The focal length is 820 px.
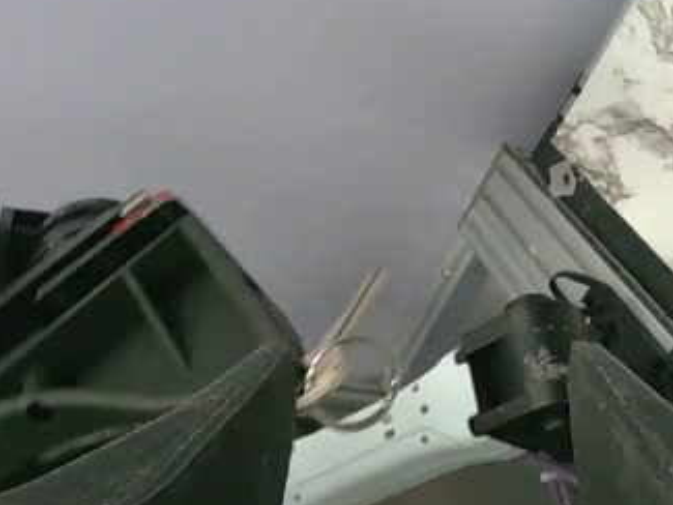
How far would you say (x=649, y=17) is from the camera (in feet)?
1.989

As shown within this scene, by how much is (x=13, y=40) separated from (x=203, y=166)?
0.163m

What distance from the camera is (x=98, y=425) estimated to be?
0.224 metres

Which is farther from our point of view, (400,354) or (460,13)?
(400,354)

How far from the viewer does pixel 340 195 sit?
2.393 feet

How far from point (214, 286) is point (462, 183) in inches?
21.96

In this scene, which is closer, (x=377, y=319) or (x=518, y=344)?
(x=518, y=344)

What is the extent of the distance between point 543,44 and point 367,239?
0.779ft

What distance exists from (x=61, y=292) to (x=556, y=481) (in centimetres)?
45.4

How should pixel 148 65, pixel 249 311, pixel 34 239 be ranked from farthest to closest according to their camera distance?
pixel 148 65 > pixel 34 239 > pixel 249 311

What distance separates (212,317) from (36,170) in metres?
0.475

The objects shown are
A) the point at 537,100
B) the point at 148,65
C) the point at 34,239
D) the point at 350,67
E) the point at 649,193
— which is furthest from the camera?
the point at 537,100

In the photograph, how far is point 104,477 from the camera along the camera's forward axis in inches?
3.58

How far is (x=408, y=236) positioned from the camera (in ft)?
2.546

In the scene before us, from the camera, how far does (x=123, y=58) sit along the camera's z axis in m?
0.611

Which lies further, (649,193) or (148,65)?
(148,65)

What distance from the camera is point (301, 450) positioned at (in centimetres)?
54.1

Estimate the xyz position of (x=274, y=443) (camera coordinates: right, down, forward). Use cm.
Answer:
(-1.0, 3.1, 13.5)

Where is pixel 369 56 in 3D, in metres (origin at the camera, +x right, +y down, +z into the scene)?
(0.028, -0.157, 0.658)

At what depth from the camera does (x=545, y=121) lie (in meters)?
0.734

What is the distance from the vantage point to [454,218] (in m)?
0.776

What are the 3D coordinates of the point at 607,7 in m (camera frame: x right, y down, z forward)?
(0.235, -0.214, 0.679)

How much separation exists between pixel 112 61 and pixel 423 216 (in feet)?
1.000
